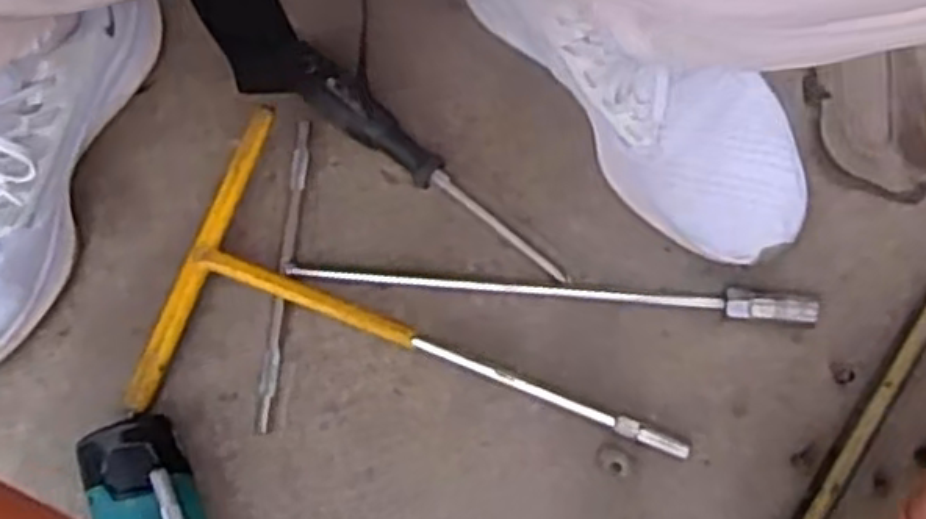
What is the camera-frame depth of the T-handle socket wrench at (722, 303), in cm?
54.9
